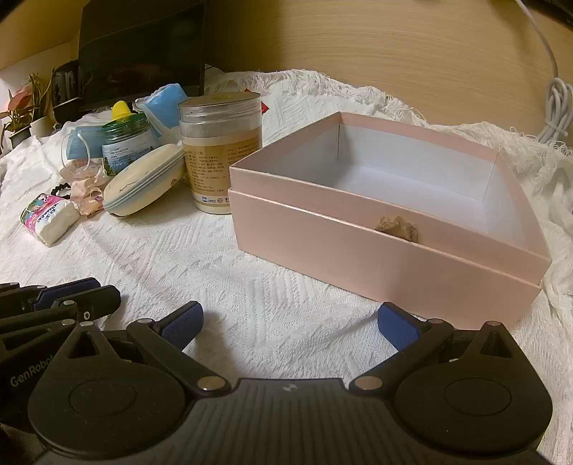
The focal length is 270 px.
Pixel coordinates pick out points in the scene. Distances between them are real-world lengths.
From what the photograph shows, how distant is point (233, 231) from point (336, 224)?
0.104m

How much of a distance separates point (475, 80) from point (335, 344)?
36.6cm

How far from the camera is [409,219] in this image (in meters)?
0.121

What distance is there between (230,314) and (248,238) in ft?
0.189

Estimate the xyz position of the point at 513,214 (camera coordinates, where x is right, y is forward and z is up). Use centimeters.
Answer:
(16.1, 14.5, 2.5)

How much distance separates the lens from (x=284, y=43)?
35.9 centimetres

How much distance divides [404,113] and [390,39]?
11.8 centimetres

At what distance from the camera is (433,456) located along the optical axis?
3.1 centimetres

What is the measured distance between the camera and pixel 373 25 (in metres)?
0.271

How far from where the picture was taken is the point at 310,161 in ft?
0.814

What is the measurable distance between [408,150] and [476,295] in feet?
0.676

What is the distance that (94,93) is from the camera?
1.784 feet

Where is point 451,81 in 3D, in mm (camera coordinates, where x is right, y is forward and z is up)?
(213, 261, 226)

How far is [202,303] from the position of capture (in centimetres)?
16.0

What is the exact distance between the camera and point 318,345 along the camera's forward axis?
135 millimetres

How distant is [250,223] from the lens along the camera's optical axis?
6.97 inches

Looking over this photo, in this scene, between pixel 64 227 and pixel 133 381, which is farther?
pixel 64 227

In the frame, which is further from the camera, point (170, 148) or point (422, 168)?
point (422, 168)

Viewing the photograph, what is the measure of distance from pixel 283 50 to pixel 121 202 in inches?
14.66

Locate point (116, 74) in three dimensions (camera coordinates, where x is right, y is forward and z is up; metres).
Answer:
(-0.443, 0.447, 0.434)

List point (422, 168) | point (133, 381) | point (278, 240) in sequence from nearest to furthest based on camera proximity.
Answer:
point (133, 381) < point (278, 240) < point (422, 168)

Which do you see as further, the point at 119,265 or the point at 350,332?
the point at 119,265

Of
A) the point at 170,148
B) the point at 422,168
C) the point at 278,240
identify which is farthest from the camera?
the point at 422,168
